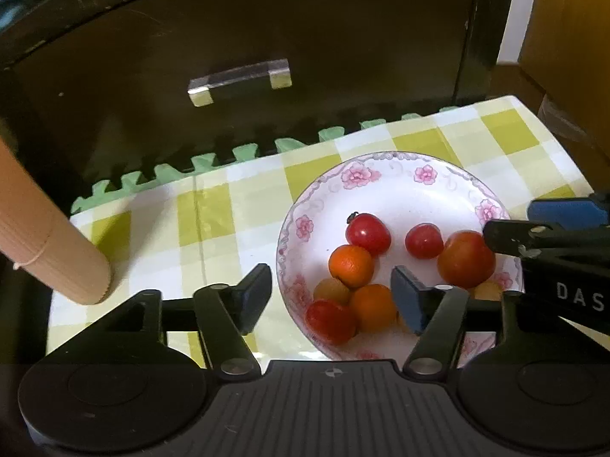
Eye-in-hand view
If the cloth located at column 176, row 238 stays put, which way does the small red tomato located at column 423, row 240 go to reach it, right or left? left
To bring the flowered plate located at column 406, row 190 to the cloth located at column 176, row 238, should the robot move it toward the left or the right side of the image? left
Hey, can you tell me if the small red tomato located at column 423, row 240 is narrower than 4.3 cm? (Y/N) Y
